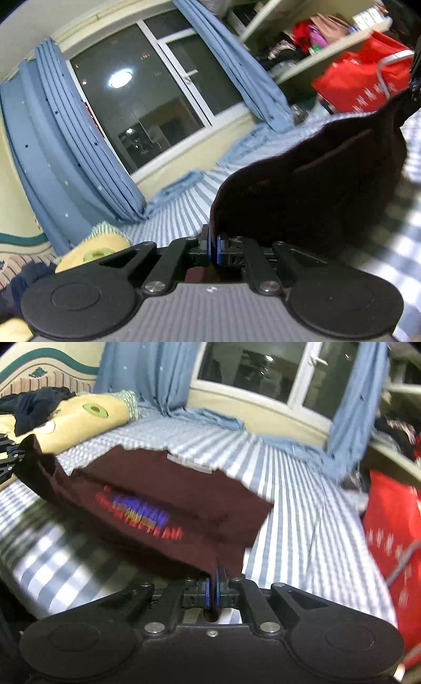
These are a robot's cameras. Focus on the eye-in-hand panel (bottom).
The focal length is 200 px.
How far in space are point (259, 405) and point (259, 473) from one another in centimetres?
84.2

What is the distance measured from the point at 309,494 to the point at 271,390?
1065mm

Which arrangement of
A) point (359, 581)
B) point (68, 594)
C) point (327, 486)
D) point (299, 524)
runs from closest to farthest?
1. point (68, 594)
2. point (359, 581)
3. point (299, 524)
4. point (327, 486)

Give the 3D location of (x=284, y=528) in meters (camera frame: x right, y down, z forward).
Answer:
(0.191, 0.012, 0.508)

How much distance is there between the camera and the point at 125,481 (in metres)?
0.457

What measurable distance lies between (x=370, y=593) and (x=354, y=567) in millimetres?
95

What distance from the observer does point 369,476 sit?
0.998 metres

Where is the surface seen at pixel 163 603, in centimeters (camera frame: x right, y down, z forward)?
(-2.0, 3.2, 7.2)

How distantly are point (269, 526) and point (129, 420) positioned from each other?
3.220 feet

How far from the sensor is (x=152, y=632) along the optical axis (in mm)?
53

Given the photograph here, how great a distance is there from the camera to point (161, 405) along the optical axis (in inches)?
48.70

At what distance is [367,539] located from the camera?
0.535 metres

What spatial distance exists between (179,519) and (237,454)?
23.14 inches

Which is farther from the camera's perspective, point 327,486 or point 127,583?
point 327,486

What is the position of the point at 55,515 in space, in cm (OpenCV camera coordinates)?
(-34.9, -1.7, 33.0)

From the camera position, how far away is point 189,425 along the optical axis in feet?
3.768

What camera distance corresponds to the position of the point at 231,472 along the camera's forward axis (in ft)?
2.281

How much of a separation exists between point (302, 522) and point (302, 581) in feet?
0.776

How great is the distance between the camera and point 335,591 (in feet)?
1.208

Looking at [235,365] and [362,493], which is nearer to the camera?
[362,493]

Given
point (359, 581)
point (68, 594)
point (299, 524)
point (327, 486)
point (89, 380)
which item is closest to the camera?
point (68, 594)

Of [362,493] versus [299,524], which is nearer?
[299,524]

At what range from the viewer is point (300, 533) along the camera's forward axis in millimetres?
506
